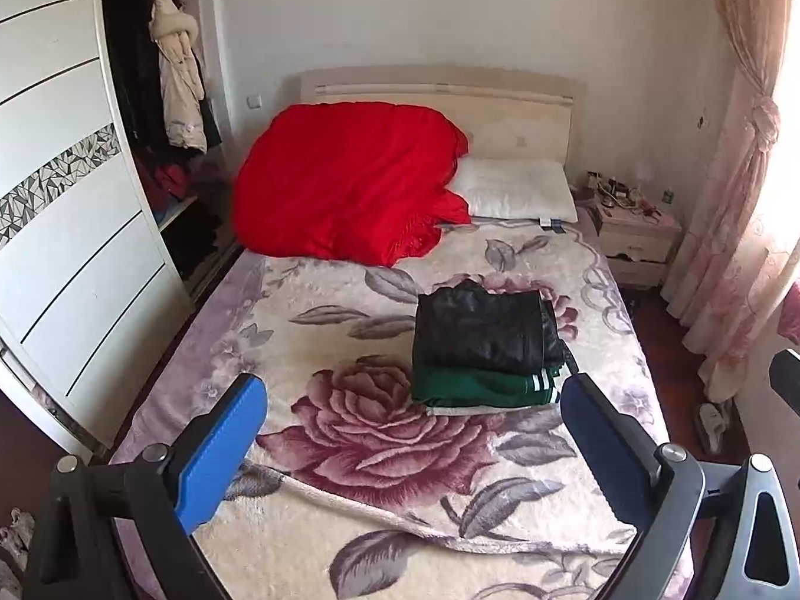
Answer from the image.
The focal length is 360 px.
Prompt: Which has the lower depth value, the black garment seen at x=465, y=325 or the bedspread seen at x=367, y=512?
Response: the bedspread

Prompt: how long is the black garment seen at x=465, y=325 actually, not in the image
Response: about 29.9 centimetres

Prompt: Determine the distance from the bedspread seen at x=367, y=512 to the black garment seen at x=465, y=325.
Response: about 41.2 centimetres

